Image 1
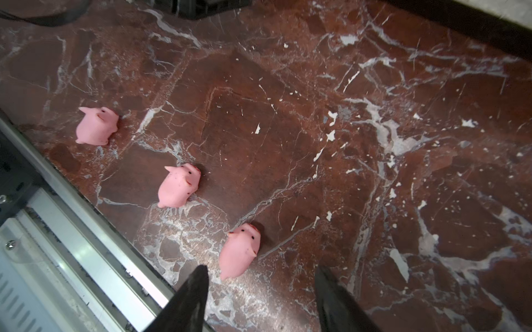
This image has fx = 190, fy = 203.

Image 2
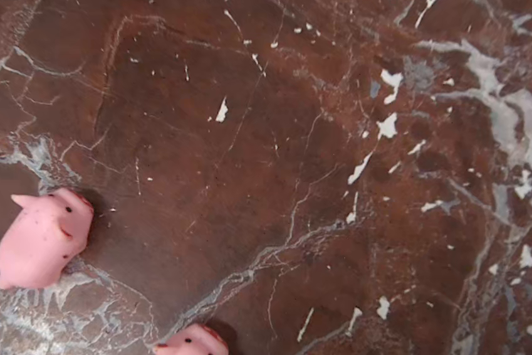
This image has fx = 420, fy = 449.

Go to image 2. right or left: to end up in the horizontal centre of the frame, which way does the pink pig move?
Right.
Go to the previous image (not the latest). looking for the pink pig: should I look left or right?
Left.
